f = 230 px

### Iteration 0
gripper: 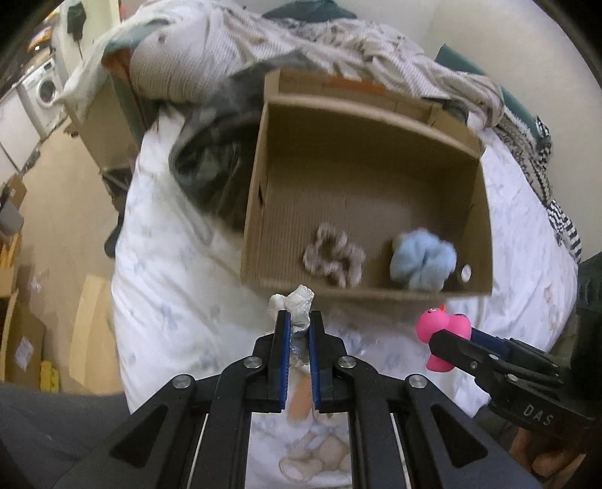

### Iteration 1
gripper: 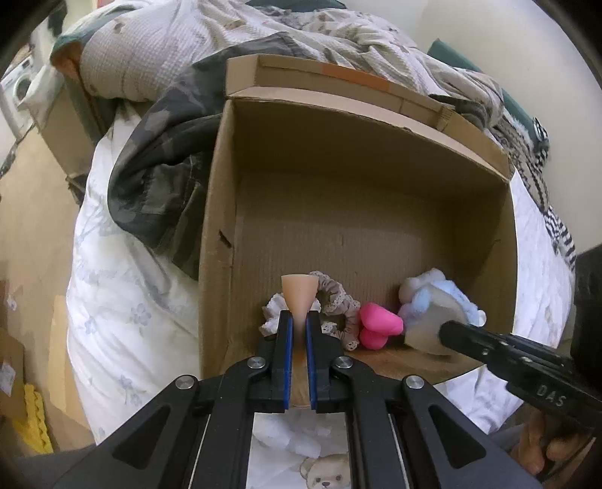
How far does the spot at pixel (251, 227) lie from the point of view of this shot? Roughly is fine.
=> About 22 cm.
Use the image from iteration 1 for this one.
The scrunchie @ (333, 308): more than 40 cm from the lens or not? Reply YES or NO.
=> NO.
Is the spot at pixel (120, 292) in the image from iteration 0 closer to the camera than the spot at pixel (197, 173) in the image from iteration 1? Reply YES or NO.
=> NO.
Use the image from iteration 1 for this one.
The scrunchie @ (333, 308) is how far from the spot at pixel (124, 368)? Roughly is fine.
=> About 21 cm.
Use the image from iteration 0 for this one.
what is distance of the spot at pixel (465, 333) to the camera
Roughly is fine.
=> About 13 cm.
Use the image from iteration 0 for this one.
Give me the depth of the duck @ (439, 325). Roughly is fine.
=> About 14 cm.
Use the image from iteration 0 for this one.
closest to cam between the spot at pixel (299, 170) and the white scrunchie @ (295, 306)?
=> The white scrunchie @ (295, 306).
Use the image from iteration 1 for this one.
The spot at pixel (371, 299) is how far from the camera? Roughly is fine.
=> About 23 cm.
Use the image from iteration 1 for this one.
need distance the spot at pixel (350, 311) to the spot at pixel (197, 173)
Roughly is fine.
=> About 20 cm.
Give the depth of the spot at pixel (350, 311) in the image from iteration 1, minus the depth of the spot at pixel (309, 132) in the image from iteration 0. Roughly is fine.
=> -3 cm.
